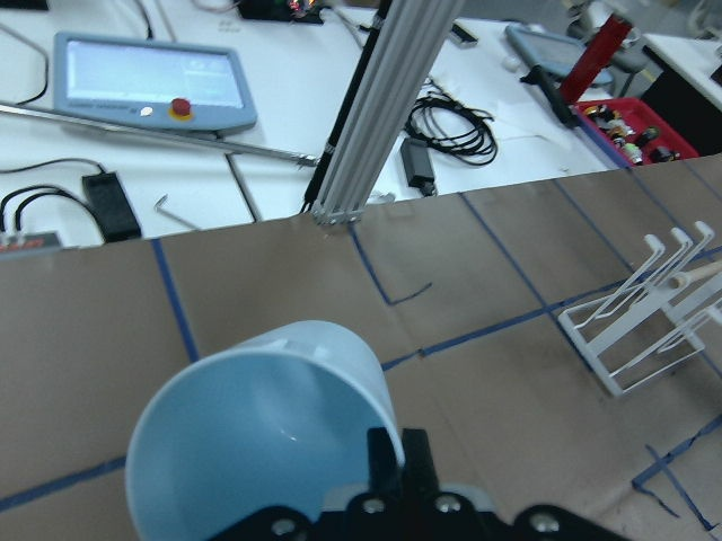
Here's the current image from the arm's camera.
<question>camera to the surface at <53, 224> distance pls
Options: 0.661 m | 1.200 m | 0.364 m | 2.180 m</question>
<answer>0.661 m</answer>
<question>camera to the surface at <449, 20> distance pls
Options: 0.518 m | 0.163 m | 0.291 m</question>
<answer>0.518 m</answer>
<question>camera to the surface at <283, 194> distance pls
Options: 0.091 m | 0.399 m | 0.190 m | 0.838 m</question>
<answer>0.838 m</answer>
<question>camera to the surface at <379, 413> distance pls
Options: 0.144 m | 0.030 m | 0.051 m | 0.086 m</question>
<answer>0.144 m</answer>
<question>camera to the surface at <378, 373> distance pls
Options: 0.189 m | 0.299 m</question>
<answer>0.189 m</answer>
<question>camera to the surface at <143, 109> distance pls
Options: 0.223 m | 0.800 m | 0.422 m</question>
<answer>0.800 m</answer>
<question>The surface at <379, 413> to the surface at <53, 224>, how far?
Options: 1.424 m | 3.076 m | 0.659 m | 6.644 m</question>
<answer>0.659 m</answer>
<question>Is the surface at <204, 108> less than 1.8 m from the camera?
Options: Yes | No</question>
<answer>Yes</answer>
